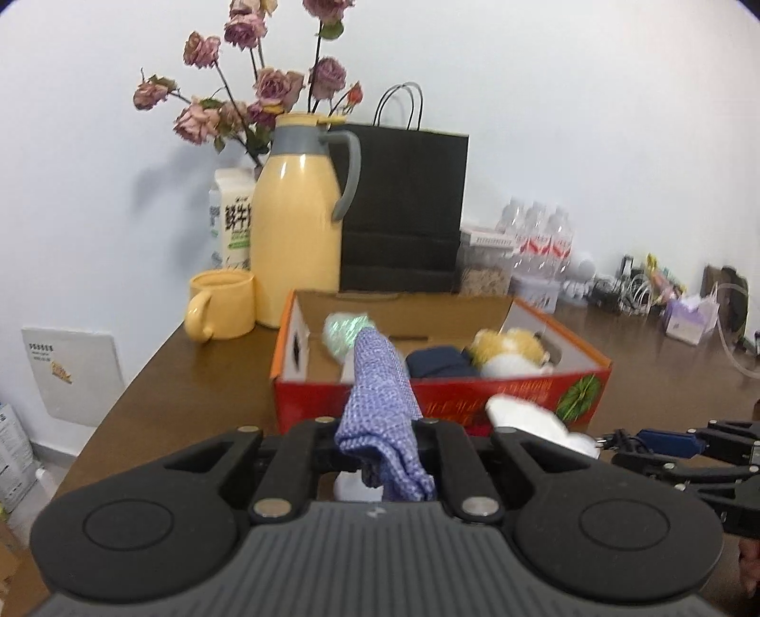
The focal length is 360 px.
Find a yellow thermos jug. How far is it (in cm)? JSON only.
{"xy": [299, 209], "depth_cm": 45.8}
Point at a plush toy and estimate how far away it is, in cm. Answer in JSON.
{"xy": [516, 352], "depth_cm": 37.5}
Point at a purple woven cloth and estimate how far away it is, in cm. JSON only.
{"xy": [375, 431], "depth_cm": 9.8}
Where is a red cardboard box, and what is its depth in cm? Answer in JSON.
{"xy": [309, 388], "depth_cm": 25.4}
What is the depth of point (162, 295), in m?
0.728
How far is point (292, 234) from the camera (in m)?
0.468
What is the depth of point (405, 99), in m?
0.642
